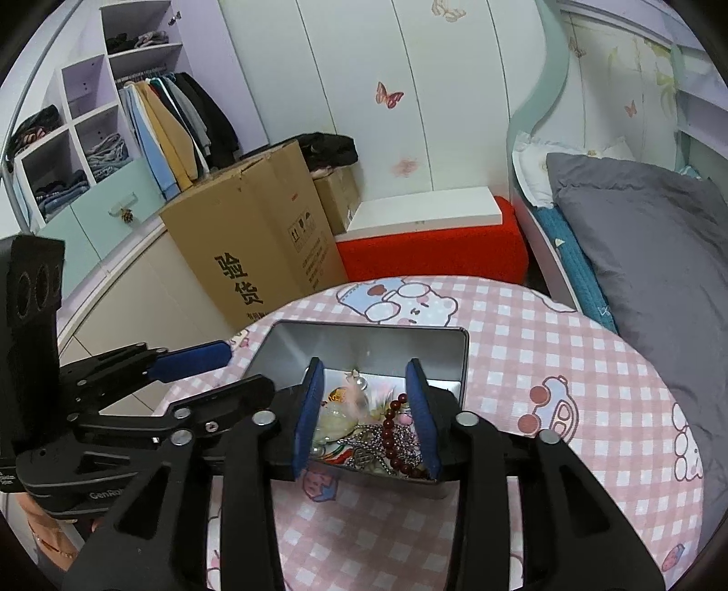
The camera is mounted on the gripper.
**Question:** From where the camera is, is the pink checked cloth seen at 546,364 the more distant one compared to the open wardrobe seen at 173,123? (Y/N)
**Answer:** N

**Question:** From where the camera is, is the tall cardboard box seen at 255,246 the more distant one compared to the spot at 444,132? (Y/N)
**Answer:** N

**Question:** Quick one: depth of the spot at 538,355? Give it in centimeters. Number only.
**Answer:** 19.8

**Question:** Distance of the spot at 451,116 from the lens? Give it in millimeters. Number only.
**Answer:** 985

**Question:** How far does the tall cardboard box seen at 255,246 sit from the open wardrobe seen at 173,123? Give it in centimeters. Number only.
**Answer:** 68.8

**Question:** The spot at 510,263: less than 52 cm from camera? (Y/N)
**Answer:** N

